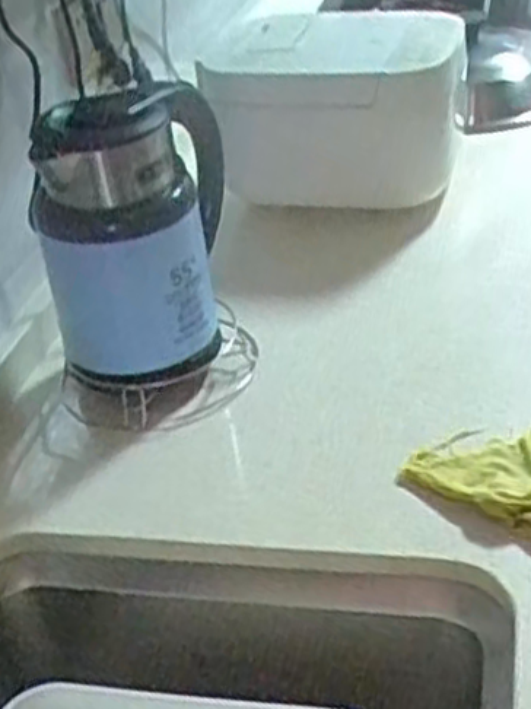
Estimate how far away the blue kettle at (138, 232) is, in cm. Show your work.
Edge pixels: (131, 86), (129, 383)
Physical span ≈ 27.4 cm
Span in pixels = √((131 - 129)² + (383 - 86)²) = 297 px
Focal length ≈ 990 px
Depth = focal length · physical span / span in pixels = 990 · 27.4 / 297 = 91.3 cm
